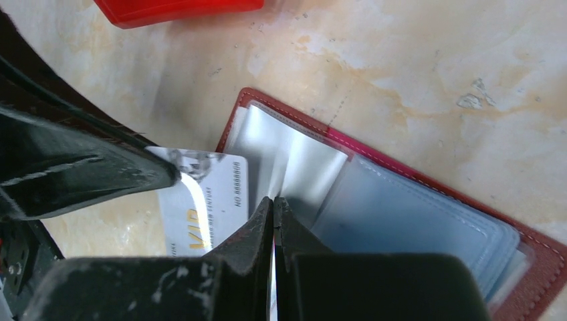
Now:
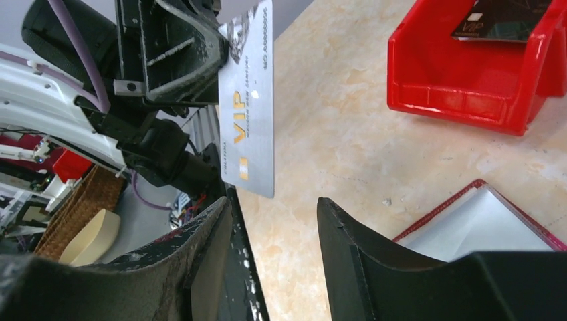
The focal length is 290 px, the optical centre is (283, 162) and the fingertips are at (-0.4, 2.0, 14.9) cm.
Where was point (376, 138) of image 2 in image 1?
[140, 76]
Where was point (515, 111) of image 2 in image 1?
out of view
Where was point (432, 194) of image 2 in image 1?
[216, 127]
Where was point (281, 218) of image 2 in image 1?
[91, 228]
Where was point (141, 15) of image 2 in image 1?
out of view
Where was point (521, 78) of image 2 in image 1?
out of view
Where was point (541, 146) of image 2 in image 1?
[300, 9]
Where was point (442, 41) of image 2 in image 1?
out of view
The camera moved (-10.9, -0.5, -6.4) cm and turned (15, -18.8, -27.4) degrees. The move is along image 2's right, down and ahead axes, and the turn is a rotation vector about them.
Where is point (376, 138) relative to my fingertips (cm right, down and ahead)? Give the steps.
Same point in image 1: (140, 76)
Lens distortion: small
Corrected for the turn = (140, 76) rotated by (-15, 18.8, 27.4) degrees = (277, 128)
Disparity in x = 277 − 376 = -99 px
Pixels from centre = 277 − 283 = -6 px
Depth = (focal length × move right − pixels from centre × move ahead) / disparity = (290 × (-10.9) − (-6) × (-6.4)) / (-99) = (-3161 − 38.4) / (-99) = -3199.4 / (-99) = 32.3 cm
Right of the camera = (x − centre x) × depth / focal length = (376 − 283) × 32.3 / 290 = 10.4 cm
Down from the camera = (y − centre y) × depth / focal length = (138 − 162) × 32.3 / 290 = -2.7 cm
Offset = (right, down, depth) − fingertips = (10.4, -2.7, 32.3) − (-0.4, 2.0, 14.9) = (10.8, -4.7, 17.4) cm
Between the fingers? no
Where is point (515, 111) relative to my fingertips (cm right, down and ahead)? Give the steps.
Same point in image 1: out of view, so can't triangulate
Estimated depth ≈ 19.7 cm
Right of the camera ≈ 16.0 cm
Down from the camera ≈ -3.5 cm
Offset = (right, down, depth) − fingertips = (16.0, -3.5, 19.7) − (-0.4, 2.0, 14.9) = (16.4, -5.5, 4.8) cm
Between the fingers? no
